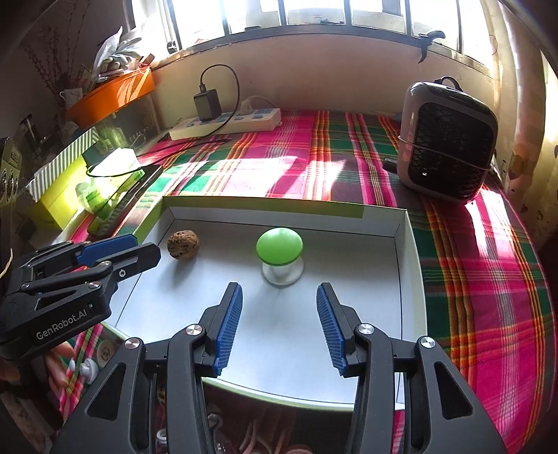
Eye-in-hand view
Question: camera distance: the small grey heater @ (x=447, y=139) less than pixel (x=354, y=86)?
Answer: Yes.

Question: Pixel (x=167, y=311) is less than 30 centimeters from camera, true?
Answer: Yes.

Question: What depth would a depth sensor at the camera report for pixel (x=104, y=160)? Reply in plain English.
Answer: Its depth is about 29.0 centimeters.

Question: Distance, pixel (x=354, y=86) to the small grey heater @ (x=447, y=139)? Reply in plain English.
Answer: About 32.2 centimeters.

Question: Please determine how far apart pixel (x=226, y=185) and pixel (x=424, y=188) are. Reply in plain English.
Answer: Roughly 24.3 centimeters.

